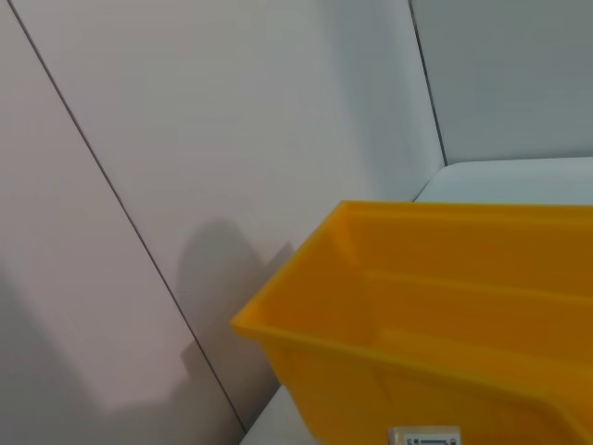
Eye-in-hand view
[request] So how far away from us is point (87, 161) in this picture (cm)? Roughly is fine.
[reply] 33cm
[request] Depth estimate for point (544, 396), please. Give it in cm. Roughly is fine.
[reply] 22cm
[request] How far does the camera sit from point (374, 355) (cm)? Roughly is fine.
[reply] 27cm
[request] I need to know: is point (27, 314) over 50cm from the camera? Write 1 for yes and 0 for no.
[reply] 0
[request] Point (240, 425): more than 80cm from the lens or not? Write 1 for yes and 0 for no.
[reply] 0
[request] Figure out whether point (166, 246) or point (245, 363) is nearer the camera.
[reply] Point (166, 246)
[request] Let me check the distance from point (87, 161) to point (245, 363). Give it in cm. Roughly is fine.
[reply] 20cm
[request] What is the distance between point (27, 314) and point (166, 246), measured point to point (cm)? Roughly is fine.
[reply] 10cm
